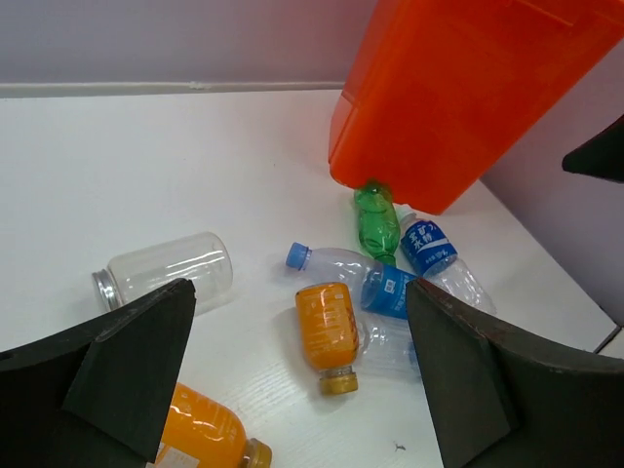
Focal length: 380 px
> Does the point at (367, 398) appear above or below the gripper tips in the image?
below
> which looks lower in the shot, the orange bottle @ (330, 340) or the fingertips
the orange bottle @ (330, 340)
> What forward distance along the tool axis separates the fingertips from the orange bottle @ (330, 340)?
9 cm
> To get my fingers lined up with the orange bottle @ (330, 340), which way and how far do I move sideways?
right: 2 cm
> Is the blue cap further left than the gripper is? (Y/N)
Y
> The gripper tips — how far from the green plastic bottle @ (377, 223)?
41 cm
